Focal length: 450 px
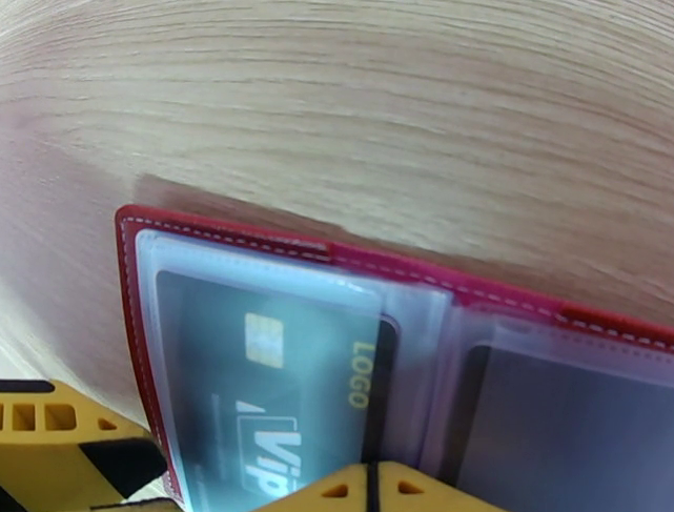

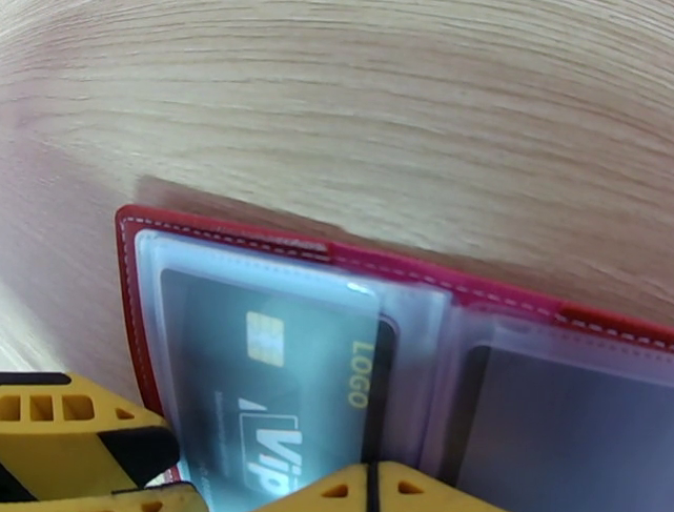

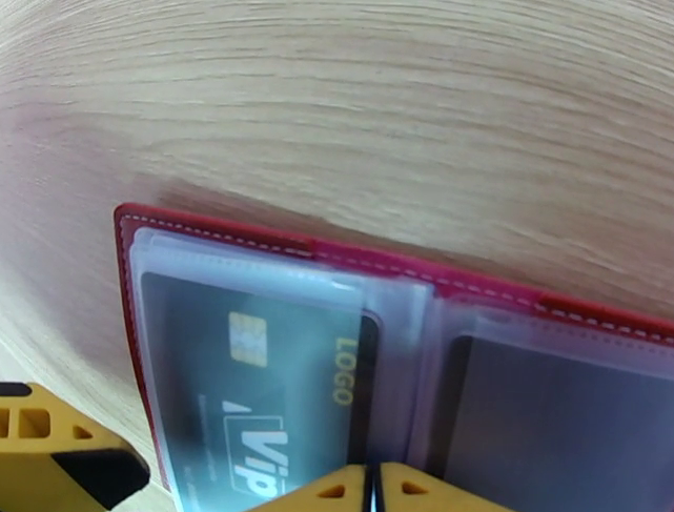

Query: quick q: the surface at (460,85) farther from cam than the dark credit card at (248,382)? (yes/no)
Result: no
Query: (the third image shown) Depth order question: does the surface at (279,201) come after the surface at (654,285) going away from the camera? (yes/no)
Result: yes
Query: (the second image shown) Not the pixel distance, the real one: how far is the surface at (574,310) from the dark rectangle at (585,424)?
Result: 2.1 cm
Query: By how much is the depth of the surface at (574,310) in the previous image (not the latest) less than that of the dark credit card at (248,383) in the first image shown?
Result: 2.6 cm
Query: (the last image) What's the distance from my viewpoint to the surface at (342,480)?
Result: 7.9 cm
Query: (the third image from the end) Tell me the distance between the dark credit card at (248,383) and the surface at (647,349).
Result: 7.8 cm
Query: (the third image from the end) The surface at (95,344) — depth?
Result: 13.8 cm
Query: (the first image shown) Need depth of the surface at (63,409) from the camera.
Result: 10.2 cm
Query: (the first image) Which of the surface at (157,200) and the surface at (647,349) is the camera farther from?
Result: the surface at (157,200)
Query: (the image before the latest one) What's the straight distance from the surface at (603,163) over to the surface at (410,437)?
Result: 6.2 cm
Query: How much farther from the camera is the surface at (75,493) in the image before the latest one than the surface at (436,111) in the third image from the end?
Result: 2.9 cm
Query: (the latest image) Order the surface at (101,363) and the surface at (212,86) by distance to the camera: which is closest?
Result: the surface at (212,86)
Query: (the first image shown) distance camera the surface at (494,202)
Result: 7.0 cm
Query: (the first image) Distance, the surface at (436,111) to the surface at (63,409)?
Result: 12.2 cm
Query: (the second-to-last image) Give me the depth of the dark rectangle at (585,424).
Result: 6.4 cm
